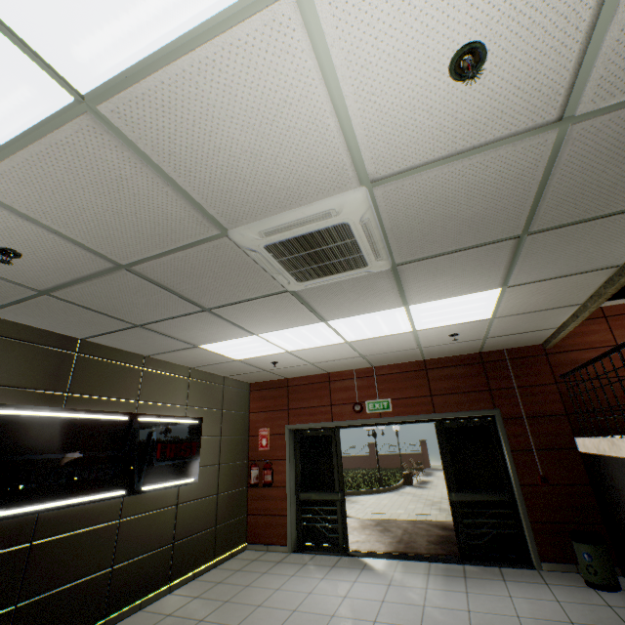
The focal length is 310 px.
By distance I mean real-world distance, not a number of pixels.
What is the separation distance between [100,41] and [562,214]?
276cm

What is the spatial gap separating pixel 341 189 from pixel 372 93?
1.86 ft

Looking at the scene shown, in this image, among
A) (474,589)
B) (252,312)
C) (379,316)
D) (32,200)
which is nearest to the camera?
(32,200)

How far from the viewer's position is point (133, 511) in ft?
14.0

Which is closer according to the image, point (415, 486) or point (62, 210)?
point (62, 210)

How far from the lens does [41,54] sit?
117 cm

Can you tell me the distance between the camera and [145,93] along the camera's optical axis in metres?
1.31

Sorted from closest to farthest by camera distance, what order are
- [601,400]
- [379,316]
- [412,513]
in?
[379,316]
[601,400]
[412,513]

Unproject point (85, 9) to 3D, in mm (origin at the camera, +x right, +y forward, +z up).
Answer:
(-766, 1054, 1022)

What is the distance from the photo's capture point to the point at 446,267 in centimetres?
280

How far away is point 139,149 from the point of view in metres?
1.57

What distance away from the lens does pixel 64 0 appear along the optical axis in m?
1.03

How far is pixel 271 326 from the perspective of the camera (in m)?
3.98

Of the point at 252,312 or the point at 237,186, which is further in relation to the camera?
the point at 252,312

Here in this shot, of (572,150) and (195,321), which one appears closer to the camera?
(572,150)

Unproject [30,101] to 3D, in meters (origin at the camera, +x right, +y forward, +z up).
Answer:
(-1.19, 1.32, 0.89)

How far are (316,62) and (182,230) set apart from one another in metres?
1.36

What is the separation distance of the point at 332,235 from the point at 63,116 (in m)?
1.52

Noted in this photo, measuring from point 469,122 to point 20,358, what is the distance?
4.62 metres

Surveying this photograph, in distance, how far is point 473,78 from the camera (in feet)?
4.08

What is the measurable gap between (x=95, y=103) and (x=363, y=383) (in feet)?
19.7

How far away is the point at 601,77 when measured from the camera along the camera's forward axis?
135 centimetres

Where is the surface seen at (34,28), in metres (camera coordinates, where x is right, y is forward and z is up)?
(-0.97, 1.09, 0.99)
